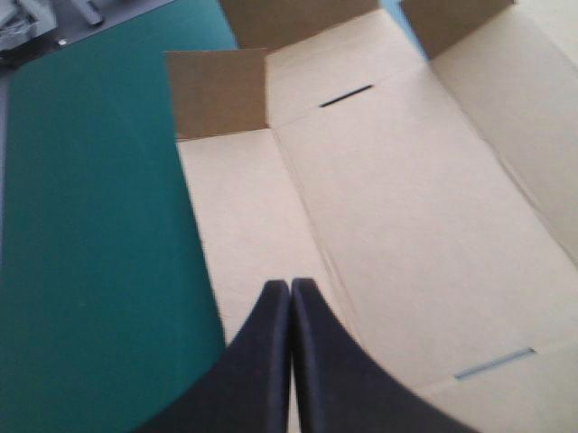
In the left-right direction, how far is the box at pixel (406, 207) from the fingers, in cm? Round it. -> Right: 11 cm.
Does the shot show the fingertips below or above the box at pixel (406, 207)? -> Below.
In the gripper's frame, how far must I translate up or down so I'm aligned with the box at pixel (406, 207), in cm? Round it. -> Down: 8 cm.
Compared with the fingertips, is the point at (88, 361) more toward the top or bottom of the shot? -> Bottom.
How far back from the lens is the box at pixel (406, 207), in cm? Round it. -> 39 cm.
